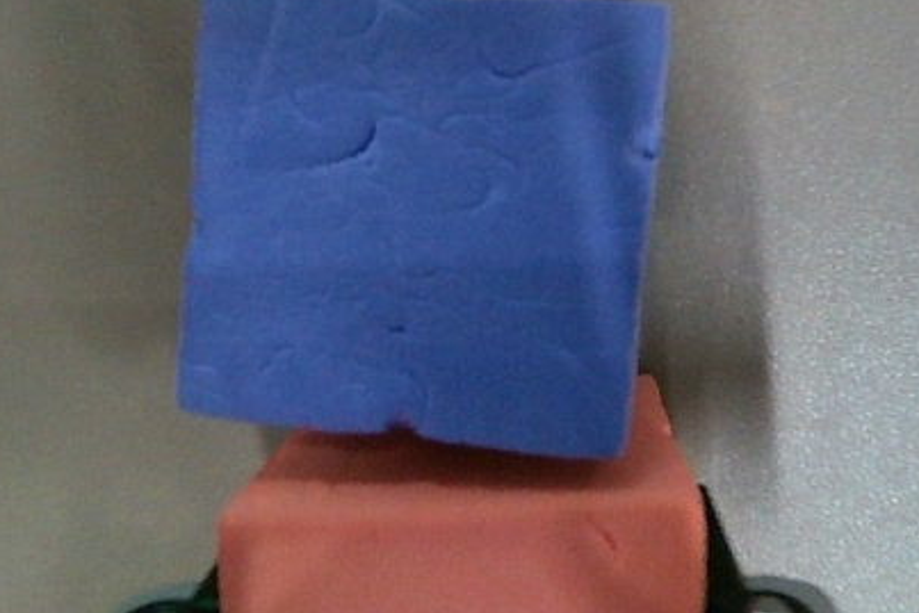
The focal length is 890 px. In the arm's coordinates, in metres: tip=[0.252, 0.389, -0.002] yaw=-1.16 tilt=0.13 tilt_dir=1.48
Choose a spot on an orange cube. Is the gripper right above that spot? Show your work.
Orange cube: pixel (461, 582)
Where the gripper would land: (487, 518)
Offset right in the picture ≈ 0.006 m (measured parallel to the ground, though from here the point appears left of the landing spot)
Offset up in the picture ≈ 0.015 m (measured parallel to the ground, though from here the point appears below the landing spot)
Picture right, in the arm's axes = (cos(yaw), sin(yaw)) = (cos(-1.16), sin(-1.16)) = (0.399, -0.917)
Picture up, in the arm's axes = (-sin(yaw), cos(yaw)) = (0.917, 0.399)
Move = offset right × picture right + offset up × picture up = 0.006 × (0.399, -0.917) + 0.015 × (0.917, 0.399) = (0.016, 0.000) m
New position = tip + move = (0.252, 0.389) + (0.016, 0.000) = (0.268, 0.389) m
Length of the move = √(0.016² + 0.000²) = 0.016 m
Lined up (within 0.02 m)? 0.016 < 0.02, so yes
